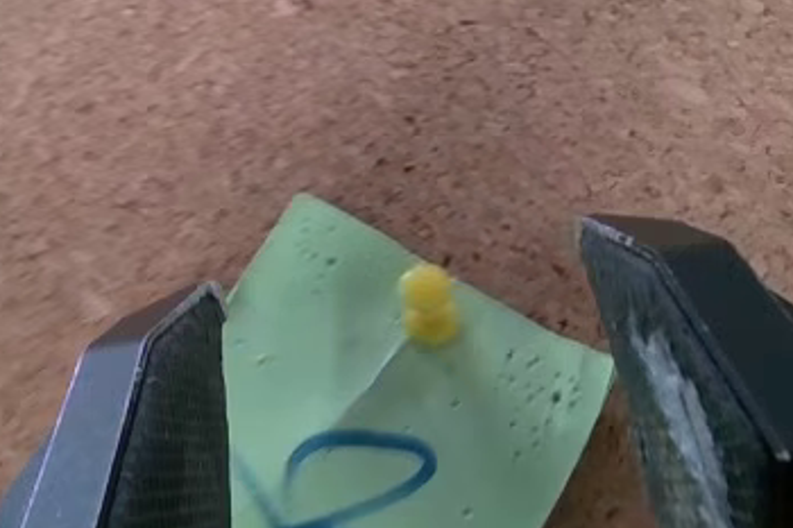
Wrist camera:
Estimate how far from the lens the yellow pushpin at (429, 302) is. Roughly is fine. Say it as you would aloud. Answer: one hundred thirty-two millimetres
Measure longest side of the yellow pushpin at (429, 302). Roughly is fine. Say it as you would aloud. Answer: thirteen millimetres
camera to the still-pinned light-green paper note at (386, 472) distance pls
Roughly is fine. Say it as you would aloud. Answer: one hundred thirty millimetres
